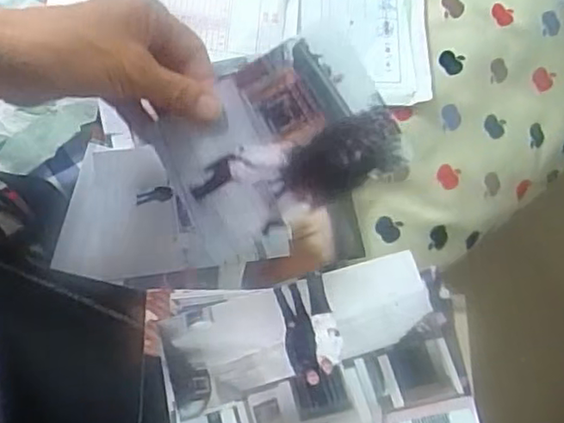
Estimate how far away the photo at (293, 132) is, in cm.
34.4
